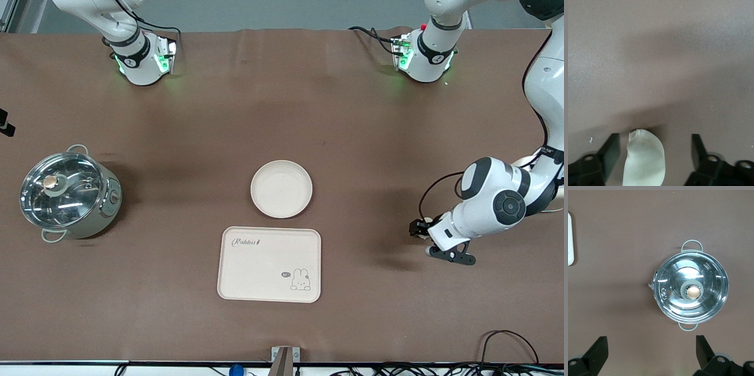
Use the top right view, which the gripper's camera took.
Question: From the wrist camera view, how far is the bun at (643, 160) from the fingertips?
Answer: 0.6in

